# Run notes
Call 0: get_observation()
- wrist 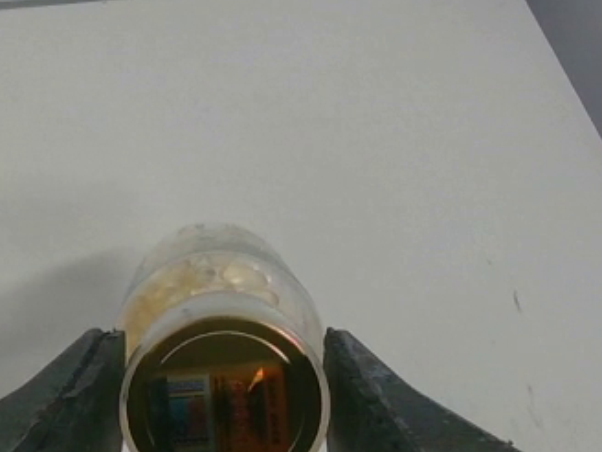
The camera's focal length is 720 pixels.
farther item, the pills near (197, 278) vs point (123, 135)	point (123, 135)
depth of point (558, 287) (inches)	16.6
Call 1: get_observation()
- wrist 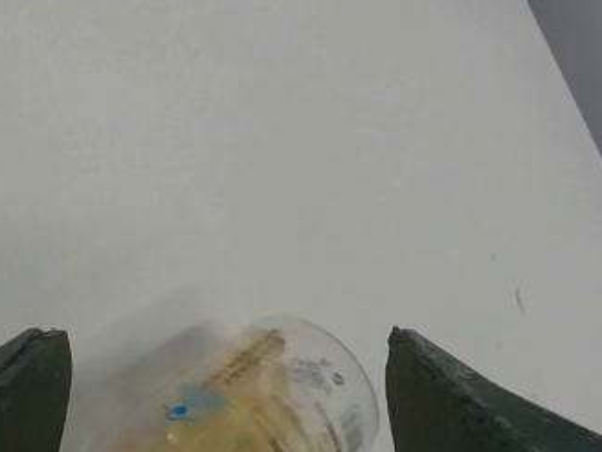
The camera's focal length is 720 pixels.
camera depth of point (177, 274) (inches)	8.9
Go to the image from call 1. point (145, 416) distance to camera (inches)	7.0
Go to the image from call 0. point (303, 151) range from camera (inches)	13.6
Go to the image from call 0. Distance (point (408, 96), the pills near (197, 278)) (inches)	11.4
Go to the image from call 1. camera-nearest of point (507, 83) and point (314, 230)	point (314, 230)
